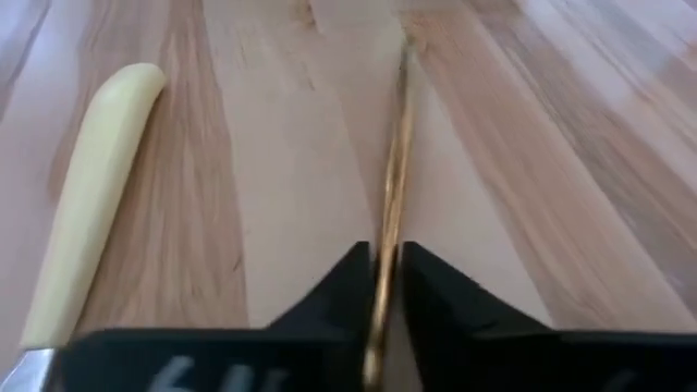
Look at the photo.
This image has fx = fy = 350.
- For the log: distance between the thin bronze-gold utensil seen at (394,185) and pixel (676,170)?
[a] 6.6 centimeters [b] 9.8 centimeters [c] 14.7 centimeters [d] 4.4 centimeters
- [b]
- How far back from the lens is the thin bronze-gold utensil seen at (394,185)?
[a] 6.3 centimeters [b] 12.0 centimeters
- [b]
- Looking at this photo, is pixel (403,78) or pixel (280,280) farther from where the picture was taken?
[a] pixel (403,78) [b] pixel (280,280)
- [a]
- Camera-to-pixel (651,267) range?
[a] 5.5 centimeters [b] 10.9 centimeters [c] 2.7 centimeters [d] 21.9 centimeters
- [b]
- depth of pixel (676,170)
[a] 1.3 centimeters [b] 2.7 centimeters [c] 12.2 centimeters [d] 5.8 centimeters
- [c]
- depth from camera for pixel (284,111)
[a] 6.7 centimeters [b] 13.0 centimeters
- [b]
